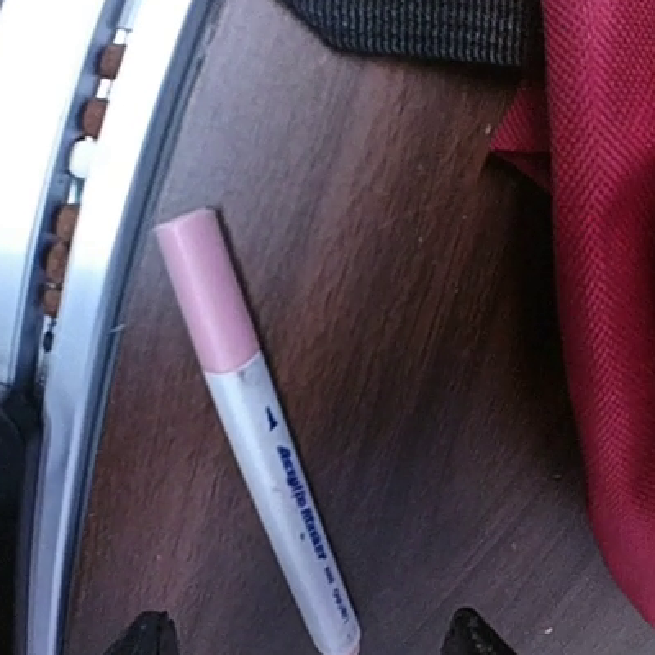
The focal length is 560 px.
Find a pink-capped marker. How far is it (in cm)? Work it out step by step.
Location: (257, 436)
Opposite edges: (234, 451), (289, 432)
Apparent size = sqrt((289 - 234)^2 + (451 - 432)^2) = 58 px
Physical size: about 1.2 cm
Distance from the camera = focal length * physical size / apparent size = 560 * 1.2 / 58 = 11.6 cm
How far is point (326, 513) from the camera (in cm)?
12.8
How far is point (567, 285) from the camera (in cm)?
7.9
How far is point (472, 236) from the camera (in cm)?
10.9
